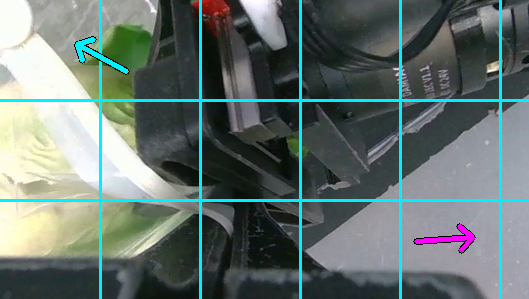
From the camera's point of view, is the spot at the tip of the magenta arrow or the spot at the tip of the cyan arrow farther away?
spot at the tip of the magenta arrow
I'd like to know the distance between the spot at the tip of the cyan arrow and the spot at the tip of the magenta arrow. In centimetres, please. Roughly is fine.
50
